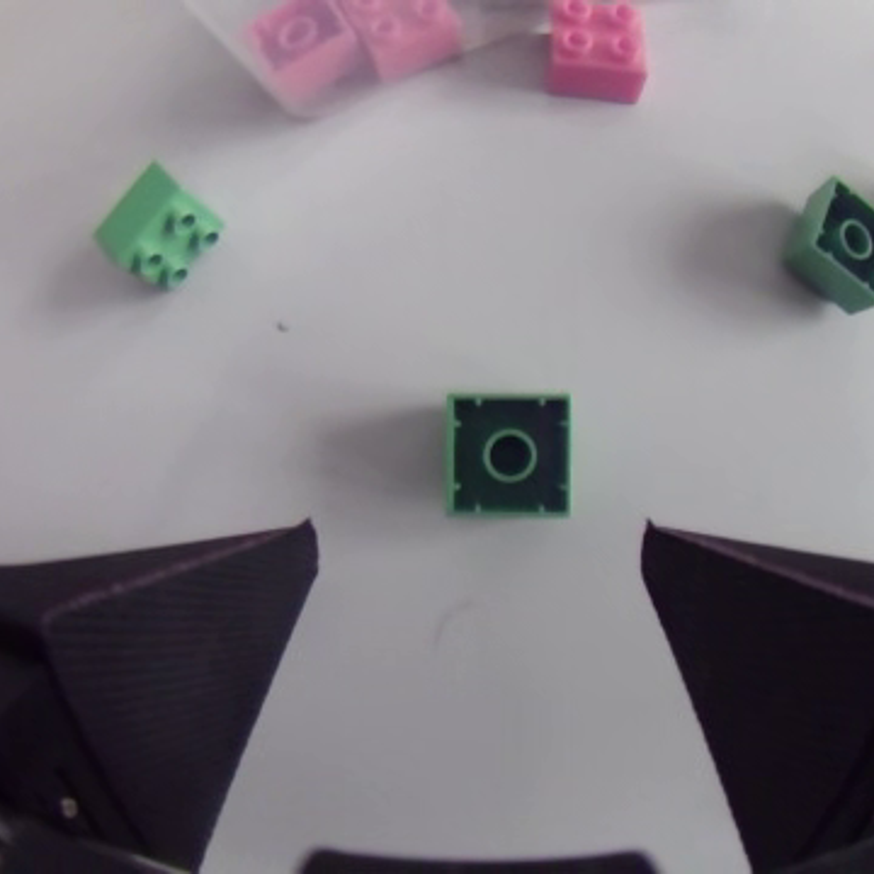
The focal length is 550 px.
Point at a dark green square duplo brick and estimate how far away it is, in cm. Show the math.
Pixel: (508, 428)
Edges: (447, 455), (569, 455)
Span in the image = 569 - 447 = 122 px
Real span ≈ 3.0 cm
Distance = focal length · real span / span in the image = 550 · 3.0 / 122 = 13.5 cm
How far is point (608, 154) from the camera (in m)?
0.166
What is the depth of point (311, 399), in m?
0.163
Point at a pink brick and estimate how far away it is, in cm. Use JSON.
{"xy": [593, 27], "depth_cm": 14.9}
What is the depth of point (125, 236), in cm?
13.8
